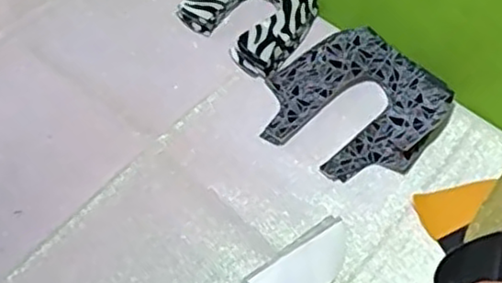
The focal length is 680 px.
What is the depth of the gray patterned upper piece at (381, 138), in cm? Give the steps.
Edge pixels: (274, 73), (407, 171)
True size ≈ 19.0 cm
Size in pixels = √((407 - 274)² + (171 - 73)²) = 165 px
Distance from the camera = focal length · true size / size in pixels = 680 · 19.0 / 165 = 78.3 cm
